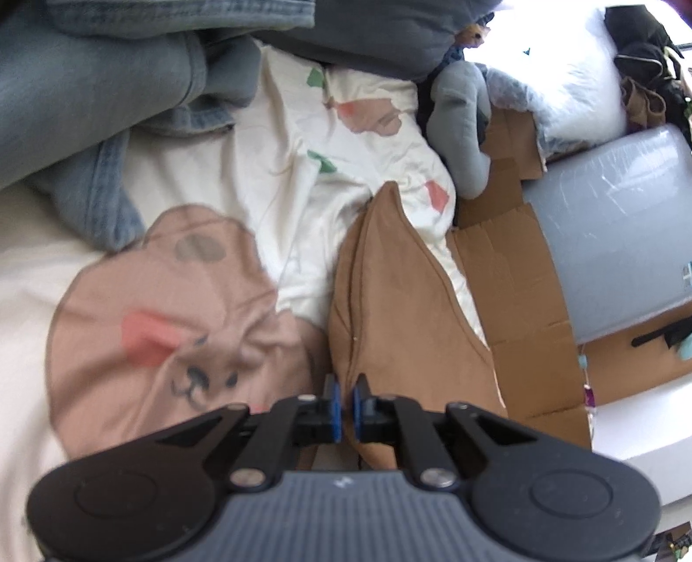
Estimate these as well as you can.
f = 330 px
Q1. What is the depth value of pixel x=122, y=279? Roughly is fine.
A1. 14 centimetres

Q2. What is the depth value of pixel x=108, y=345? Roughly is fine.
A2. 11 centimetres

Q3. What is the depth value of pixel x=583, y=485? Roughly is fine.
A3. 4 centimetres

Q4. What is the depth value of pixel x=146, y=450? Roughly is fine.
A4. 6 centimetres

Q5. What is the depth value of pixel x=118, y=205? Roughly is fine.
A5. 13 centimetres

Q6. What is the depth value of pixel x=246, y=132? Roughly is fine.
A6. 25 centimetres

